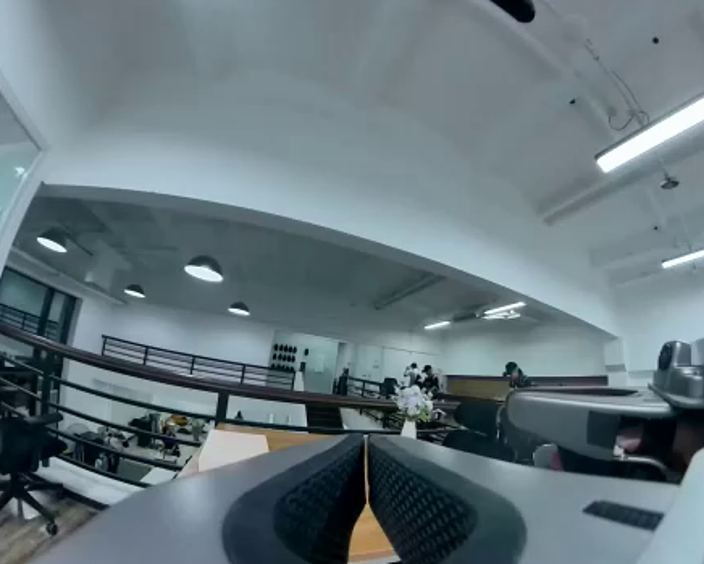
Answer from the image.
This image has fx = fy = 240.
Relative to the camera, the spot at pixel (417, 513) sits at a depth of 6 centimetres.
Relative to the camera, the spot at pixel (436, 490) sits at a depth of 5 centimetres.
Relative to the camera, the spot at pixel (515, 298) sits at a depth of 249 centimetres.
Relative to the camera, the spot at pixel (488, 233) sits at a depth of 249 centimetres.
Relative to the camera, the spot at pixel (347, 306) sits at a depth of 706 centimetres.
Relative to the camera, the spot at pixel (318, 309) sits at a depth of 685 centimetres.
